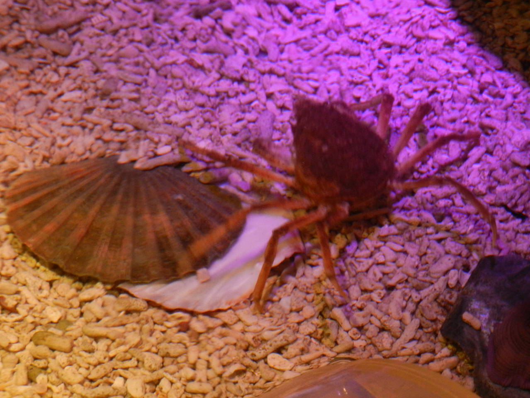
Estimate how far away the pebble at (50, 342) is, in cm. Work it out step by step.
Edges: (32, 336), (72, 346)
Physical size ≈ 2.2 cm
Apparent size = sqrt((72 - 32)^2 + (346 - 336)^2) = 41 px
Focal length ≈ 1910 px
Depth = focal length * physical size / apparent size = 1910 * 2.2 / 41 = 102.5 cm
